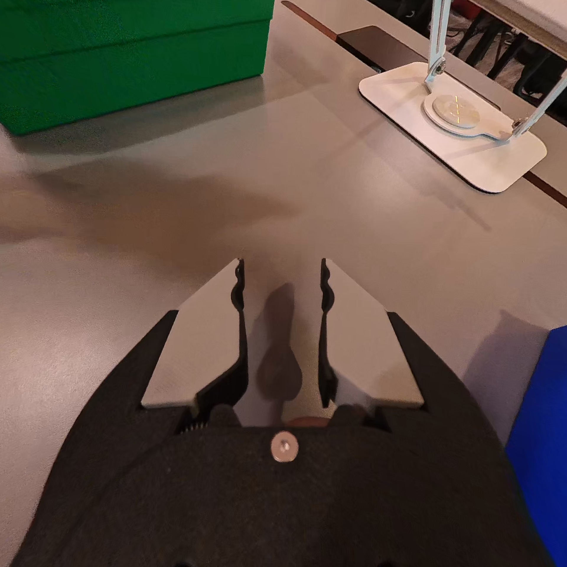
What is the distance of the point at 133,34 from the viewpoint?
19.6 centimetres

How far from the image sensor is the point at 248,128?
25.4 cm

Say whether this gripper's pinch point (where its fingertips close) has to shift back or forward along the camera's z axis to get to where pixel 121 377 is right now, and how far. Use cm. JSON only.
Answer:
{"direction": "back", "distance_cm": 8.5}

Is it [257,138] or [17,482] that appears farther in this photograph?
[257,138]

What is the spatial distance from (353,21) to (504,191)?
1.267 ft

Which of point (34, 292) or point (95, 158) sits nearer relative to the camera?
point (34, 292)

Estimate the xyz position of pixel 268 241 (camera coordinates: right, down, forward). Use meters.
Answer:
(-0.013, -0.036, 0.200)

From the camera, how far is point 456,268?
0.216 meters

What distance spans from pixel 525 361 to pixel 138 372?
264 millimetres

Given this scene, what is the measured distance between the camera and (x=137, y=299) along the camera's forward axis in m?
0.165

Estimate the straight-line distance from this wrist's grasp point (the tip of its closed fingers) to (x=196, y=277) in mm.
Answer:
71

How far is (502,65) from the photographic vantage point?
65.28 inches

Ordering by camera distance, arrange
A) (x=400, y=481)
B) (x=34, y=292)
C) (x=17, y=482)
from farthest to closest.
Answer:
(x=34, y=292) → (x=17, y=482) → (x=400, y=481)

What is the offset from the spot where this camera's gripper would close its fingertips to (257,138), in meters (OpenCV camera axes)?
(-0.027, -0.139, 0.098)

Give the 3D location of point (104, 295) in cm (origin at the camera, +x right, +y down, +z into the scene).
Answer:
(-12.3, 0.8, 16.4)

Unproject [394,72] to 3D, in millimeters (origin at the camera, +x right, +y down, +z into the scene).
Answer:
(158, -301, 339)

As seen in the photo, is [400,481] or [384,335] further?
[384,335]

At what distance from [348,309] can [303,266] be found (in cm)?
10.5

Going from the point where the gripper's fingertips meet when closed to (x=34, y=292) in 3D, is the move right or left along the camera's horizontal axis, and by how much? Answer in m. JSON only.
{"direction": "left", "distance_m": 0.165}

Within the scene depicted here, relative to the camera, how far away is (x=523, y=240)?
24.3cm

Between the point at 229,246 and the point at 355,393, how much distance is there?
0.509 ft

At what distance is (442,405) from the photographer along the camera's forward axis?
6.1 centimetres

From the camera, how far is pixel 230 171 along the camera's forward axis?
0.226m

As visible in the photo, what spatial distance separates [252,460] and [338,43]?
21.15 inches

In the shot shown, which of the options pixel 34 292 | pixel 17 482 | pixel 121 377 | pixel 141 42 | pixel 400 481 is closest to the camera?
pixel 400 481

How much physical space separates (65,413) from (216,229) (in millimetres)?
150

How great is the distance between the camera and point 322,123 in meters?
0.276
